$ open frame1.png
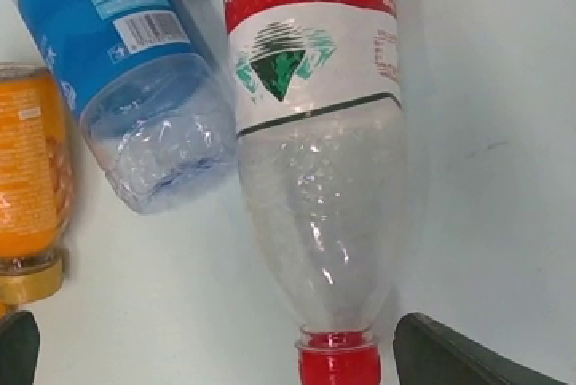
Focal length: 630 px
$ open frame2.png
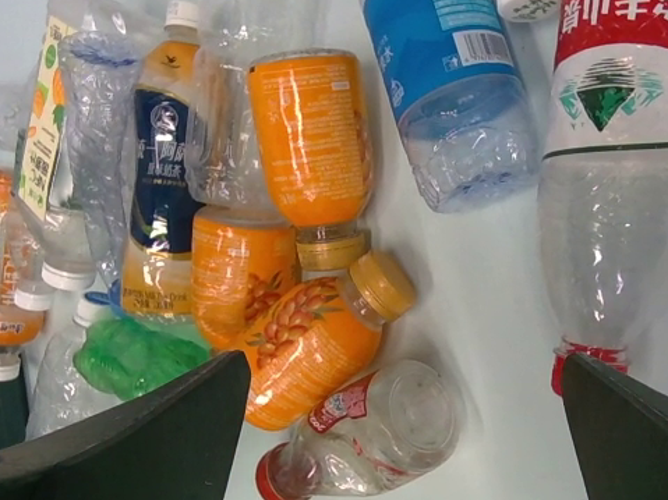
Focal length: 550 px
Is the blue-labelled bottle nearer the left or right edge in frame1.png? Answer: left
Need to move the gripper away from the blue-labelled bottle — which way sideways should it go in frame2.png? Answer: left
